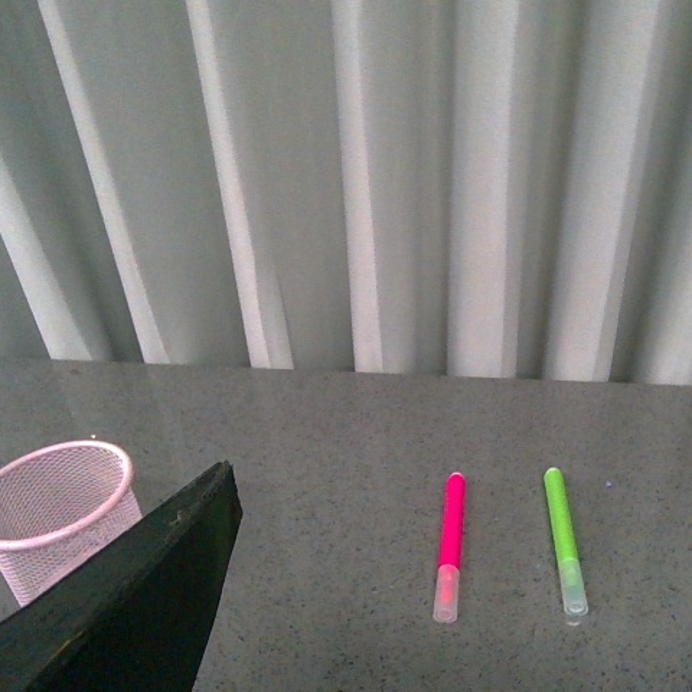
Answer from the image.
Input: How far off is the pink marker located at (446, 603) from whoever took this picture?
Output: 0.380 meters
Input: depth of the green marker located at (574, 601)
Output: 0.381 meters
